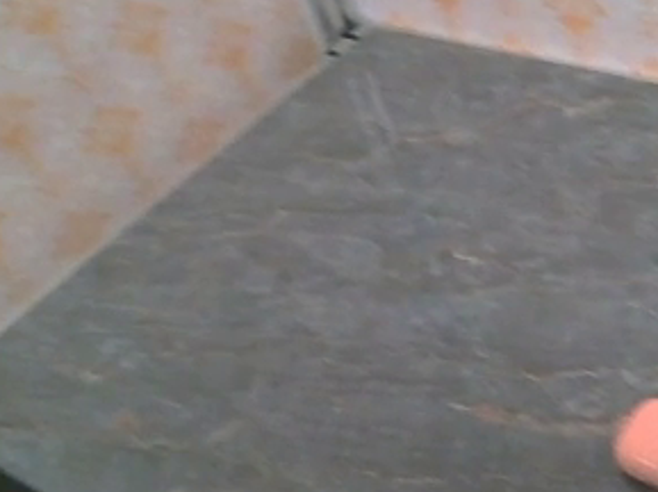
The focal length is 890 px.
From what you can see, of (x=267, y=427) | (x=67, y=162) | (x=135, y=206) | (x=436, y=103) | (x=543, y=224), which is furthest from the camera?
(x=135, y=206)

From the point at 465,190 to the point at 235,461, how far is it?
0.252 meters

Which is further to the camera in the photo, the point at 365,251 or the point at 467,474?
the point at 365,251

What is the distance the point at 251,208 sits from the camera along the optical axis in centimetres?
71.6

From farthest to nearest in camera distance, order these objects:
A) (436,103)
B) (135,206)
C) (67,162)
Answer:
1. (135,206)
2. (67,162)
3. (436,103)

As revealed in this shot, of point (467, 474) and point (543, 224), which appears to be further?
point (543, 224)

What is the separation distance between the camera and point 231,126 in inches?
35.55

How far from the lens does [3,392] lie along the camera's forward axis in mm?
653

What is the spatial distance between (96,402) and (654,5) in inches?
19.23

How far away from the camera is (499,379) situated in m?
0.503

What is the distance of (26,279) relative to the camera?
80.5 cm

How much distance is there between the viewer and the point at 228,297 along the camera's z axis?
64.5 cm

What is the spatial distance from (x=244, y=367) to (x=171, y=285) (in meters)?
0.121

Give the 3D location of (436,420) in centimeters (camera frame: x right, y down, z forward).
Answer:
(6.1, 9.9, 49.9)

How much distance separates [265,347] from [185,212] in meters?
0.190

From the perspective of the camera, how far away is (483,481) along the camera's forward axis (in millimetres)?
457

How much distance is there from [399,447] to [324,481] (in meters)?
0.046

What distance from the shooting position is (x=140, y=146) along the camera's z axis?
843mm

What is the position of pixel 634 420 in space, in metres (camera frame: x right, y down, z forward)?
(0.153, 0.087, 0.428)

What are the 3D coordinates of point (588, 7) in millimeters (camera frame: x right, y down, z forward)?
(207, -190, 694)

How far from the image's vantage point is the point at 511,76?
73.2cm

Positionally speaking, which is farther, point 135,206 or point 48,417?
point 135,206

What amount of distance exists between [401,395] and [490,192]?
0.594ft
